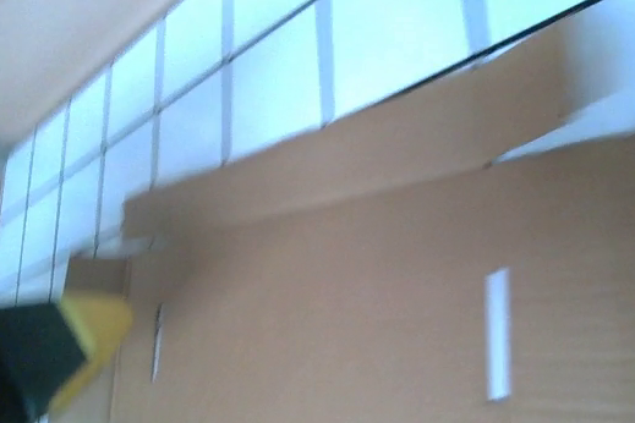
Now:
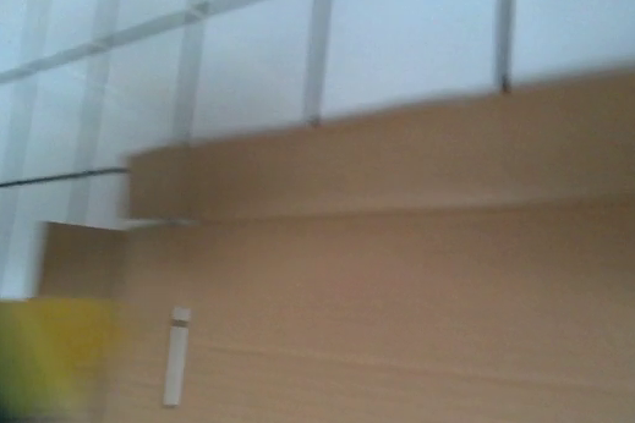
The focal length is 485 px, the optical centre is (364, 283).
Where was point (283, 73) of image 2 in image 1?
[208, 136]
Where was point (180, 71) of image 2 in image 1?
[148, 153]
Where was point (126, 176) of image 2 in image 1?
[121, 236]
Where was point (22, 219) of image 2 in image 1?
[59, 289]
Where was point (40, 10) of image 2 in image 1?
[61, 137]
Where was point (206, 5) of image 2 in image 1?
[159, 104]
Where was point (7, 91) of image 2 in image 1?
[44, 199]
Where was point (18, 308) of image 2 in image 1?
moved
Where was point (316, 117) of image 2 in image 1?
[230, 160]
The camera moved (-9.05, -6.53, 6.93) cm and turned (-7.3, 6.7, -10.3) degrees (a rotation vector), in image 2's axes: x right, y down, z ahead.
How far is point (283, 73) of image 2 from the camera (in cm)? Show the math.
Match in image 1: (208, 136)
Lens distortion: small
With the camera's turn undone = (208, 136) rotated by (7.3, -6.7, 10.3) degrees = (171, 23)
Shift in x = 171 - 283 = -112 px
Pixels from centre = 171 - 364 = -193 px
Depth = (focal length · move right - pixels from centre · move ahead) / shift = (485 · (-9.05) - (-193) · 6.93) / (-112) = (-4389.25 - (-1337.49)) / (-112) = -3051.76 / (-112) = 27.2 cm
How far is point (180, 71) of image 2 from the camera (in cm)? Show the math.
Match in image 1: (148, 153)
Lens distortion: small
With the camera's turn undone = (148, 153) rotated by (7.3, -6.7, 10.3) degrees = (99, 27)
Shift in x = 99 - 180 = -81 px
Pixels from centre = 99 - 364 = -265 px
Depth = (focal length · move right - pixels from centre · move ahead) / shift = (485 · (-9.05) - (-265) · 6.93) / (-81) = (-4389.25 - (-1836.45)) / (-81) = -2552.8 / (-81) = 31.5 cm
